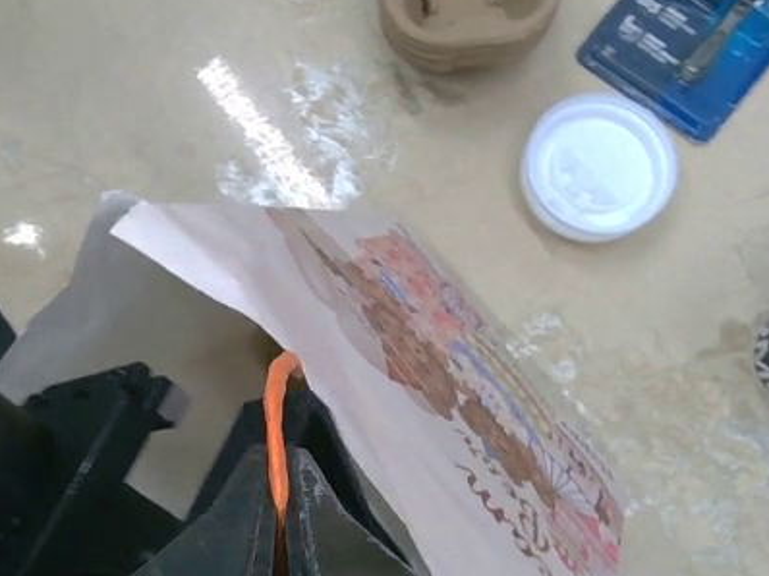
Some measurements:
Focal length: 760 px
A grasp on the loose white lid requires a jaw opening of about 9.6 cm.
The loose white lid lies at roughly 47.6 cm from the camera.
